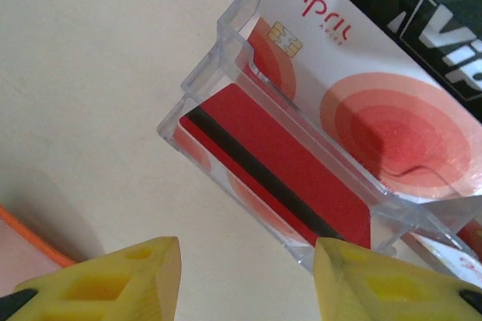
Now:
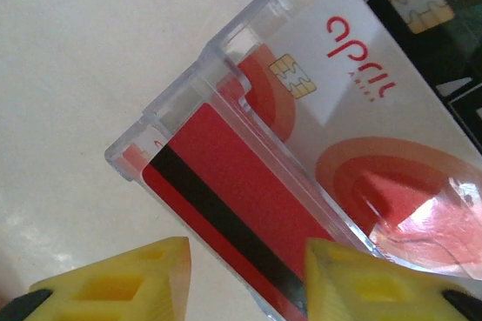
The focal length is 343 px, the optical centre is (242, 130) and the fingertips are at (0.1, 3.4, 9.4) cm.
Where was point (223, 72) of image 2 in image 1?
[232, 43]
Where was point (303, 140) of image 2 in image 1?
[305, 93]
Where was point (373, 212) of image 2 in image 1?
[371, 149]
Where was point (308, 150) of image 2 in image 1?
[311, 100]
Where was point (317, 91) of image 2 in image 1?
[303, 47]
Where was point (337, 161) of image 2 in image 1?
[333, 105]
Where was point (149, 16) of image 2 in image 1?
[187, 23]
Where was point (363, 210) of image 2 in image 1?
[363, 149]
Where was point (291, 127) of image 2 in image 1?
[294, 84]
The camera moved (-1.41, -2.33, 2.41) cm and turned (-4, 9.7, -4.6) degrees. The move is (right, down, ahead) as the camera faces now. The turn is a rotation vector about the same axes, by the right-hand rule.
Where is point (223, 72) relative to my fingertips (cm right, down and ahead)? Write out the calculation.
Match in image 1: (232, 43)
Lens distortion: small
Corrected for the turn = (232, 43) rotated by (4, -9.7, 4.6) degrees = (181, 12)
Parallax in y = 12 − 72 = -60 px
Pixels from centre = 12 − 130 = -118 px
Depth = (focal length × move down − pixels from centre × move ahead) ÷ parallax = (343 × (-2.33) − (-118) × 2.41) ÷ (-60) = (-799.19 − (-284.38)) ÷ (-60) = -514.81 ÷ (-60) = 8.6 cm
Right of the camera = (x − centre x) × depth ÷ focal length = (223 − 242) × 8.6 ÷ 343 = -0.5 cm
Down from the camera = (y − centre y) × depth ÷ focal length = (72 − 130) × 8.6 ÷ 343 = -1.5 cm
From the fingertips = (right, down, depth) − fingertips = (-0.5, -1.5, 8.6) − (0.1, 3.4, 9.4) = (-0.6, -4.9, -0.8) cm
Between the fingers? no
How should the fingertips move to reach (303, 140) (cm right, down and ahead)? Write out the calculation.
Match in image 1: (305, 93)
Lens distortion: small
Corrected for the turn = (305, 93) rotated by (4, -9.7, 4.6) degrees = (250, 72)
Parallax in y = 72 − 140 = -68 px
Pixels from centre = 72 − 130 = -58 px
Depth = (focal length × move down − pixels from centre × move ahead) ÷ parallax = (343 × (-2.33) − (-58) × 2.41) ÷ (-68) = (-799.19 − (-139.78)) ÷ (-68) = -659.41 ÷ (-68) = 9.7 cm
Right of the camera = (x − centre x) × depth ÷ focal length = (303 − 242) × 9.7 ÷ 343 = 1.7 cm
Down from the camera = (y − centre y) × depth ÷ focal length = (140 − 130) × 9.7 ÷ 343 = 0.3 cm
From the fingertips = (right, down, depth) − fingertips = (1.7, 0.3, 9.7) − (0.1, 3.4, 9.4) = (1.6, -3.1, 0.3) cm
Between the fingers? no
